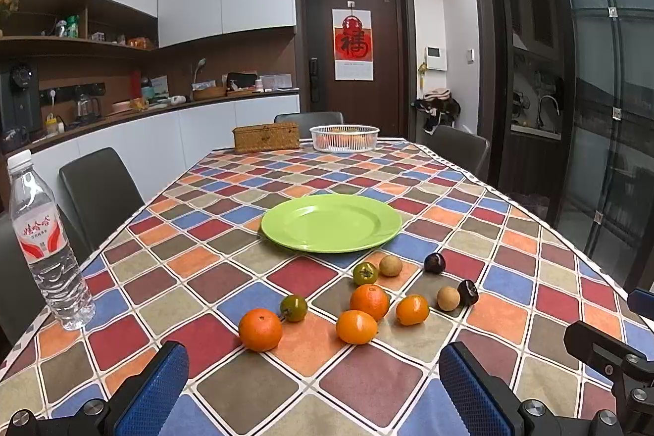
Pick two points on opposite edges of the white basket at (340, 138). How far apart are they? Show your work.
True span ≈ 23.3 cm
Opposite edges: (312, 138), (377, 138)
Span in the image = 377 - 312 = 65 px
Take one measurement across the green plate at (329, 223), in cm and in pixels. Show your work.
True span ≈ 21.7 cm
Opposite edges: (261, 223), (401, 223)
Span in the image = 401 - 261 = 140 px
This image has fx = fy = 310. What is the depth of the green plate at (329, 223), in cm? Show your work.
Depth = focal length × true span / span in the image = 310 × 21.7 / 140 = 48.0 cm
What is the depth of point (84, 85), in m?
1.227
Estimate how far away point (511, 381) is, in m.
0.212
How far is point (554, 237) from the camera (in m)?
0.431
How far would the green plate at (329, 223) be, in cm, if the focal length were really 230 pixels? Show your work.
Depth = focal length × true span / span in the image = 230 × 21.7 / 140 = 35.6 cm
